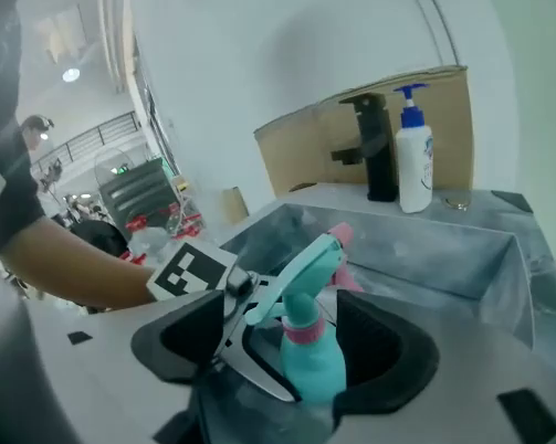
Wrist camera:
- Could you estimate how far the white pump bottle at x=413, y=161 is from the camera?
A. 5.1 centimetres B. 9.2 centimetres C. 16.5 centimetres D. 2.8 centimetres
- C
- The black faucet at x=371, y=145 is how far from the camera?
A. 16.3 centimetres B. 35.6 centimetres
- A
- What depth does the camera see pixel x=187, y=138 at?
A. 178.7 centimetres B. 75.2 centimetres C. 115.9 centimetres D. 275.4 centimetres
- C
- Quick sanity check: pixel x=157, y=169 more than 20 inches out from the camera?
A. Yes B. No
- A
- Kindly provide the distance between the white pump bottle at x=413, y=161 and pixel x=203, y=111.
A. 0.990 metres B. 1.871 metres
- A
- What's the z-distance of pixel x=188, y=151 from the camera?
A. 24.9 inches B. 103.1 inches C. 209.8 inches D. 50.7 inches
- D
